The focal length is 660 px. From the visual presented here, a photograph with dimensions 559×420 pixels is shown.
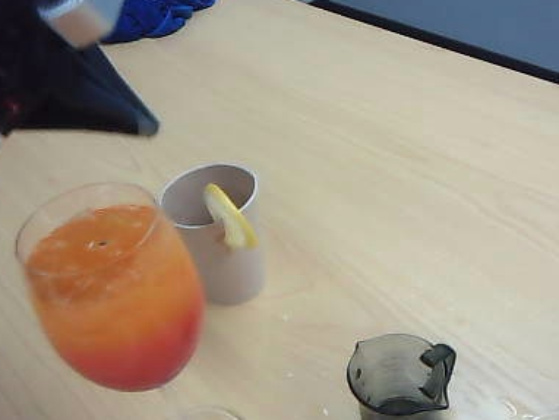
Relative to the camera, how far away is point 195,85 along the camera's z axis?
834 millimetres

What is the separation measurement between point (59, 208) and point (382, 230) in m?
0.316

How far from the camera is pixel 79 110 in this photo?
382 millimetres

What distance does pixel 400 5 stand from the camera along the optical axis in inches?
91.36

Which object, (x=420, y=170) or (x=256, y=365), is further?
(x=420, y=170)

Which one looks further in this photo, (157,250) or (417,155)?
(417,155)

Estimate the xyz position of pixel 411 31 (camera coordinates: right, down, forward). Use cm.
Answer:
(45.9, -61.6, 232.7)

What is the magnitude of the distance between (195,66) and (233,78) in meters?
0.070

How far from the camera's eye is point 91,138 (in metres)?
0.775

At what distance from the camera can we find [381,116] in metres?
0.712

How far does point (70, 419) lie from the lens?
1.549ft

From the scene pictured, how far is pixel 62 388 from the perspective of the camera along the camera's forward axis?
49.5 centimetres

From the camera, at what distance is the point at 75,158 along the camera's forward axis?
2.447 ft

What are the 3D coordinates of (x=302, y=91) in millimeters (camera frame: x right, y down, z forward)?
(27, -137, 782)

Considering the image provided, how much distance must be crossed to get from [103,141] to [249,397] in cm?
40.8

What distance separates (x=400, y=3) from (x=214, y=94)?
168.5 centimetres

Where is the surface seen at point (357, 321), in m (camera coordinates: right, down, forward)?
(0.059, 0.084, 0.497)

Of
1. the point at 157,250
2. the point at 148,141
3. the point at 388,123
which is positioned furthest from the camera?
the point at 148,141

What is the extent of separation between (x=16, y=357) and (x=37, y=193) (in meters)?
0.224

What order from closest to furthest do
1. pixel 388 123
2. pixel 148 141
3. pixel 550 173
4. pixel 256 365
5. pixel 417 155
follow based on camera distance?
pixel 256 365 → pixel 550 173 → pixel 417 155 → pixel 388 123 → pixel 148 141

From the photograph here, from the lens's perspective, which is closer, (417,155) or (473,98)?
(417,155)

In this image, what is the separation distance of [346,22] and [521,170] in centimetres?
39.3

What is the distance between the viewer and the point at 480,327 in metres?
0.473
